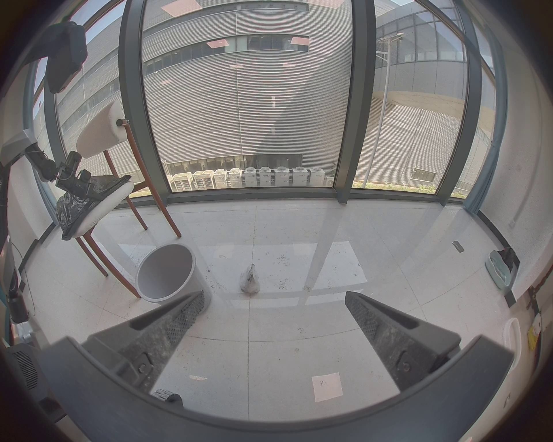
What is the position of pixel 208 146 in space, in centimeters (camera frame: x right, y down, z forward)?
(-48.2, -54.3, 94.0)

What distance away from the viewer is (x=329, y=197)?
116.9cm

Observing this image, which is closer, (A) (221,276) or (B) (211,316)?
(B) (211,316)

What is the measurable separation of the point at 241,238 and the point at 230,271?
0.22m

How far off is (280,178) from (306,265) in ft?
2.32

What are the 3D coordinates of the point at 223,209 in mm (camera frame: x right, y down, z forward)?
(-389, -95, 1056)

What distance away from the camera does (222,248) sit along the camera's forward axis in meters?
0.78

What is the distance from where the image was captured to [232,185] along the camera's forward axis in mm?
1155

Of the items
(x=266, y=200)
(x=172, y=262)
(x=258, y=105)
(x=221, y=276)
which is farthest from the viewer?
(x=266, y=200)

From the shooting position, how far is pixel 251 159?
1033 millimetres

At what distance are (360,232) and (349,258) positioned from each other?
23.9 cm

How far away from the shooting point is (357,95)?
0.66 m

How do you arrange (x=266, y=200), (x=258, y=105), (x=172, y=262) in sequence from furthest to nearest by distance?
1. (x=266, y=200)
2. (x=258, y=105)
3. (x=172, y=262)

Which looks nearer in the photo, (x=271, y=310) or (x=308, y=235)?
(x=271, y=310)

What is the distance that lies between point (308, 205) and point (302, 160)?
0.34 m

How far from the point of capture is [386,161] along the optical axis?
1040mm

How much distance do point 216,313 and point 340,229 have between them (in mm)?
811

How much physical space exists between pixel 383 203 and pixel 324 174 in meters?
0.59

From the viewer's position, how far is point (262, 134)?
36.10 inches

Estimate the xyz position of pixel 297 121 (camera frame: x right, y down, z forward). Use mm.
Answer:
(138, -666, 870)

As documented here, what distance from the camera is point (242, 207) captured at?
3.493 feet

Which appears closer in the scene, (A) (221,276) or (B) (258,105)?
(A) (221,276)

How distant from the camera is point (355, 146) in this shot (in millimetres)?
819
